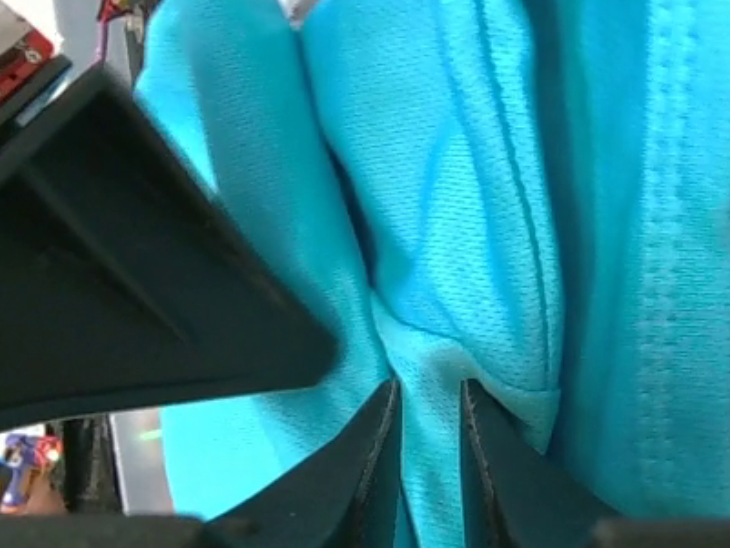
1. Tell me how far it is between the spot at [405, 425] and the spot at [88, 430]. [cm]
104.8 centimetres
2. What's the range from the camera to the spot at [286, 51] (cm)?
17.3 centimetres
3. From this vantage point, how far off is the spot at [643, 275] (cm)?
9.7 centimetres
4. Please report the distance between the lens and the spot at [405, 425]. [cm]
15.1 centimetres
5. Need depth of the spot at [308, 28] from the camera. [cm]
17.4 centimetres
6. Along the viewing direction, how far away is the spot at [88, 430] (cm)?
109.2 centimetres
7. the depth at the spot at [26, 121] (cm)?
12.5 centimetres
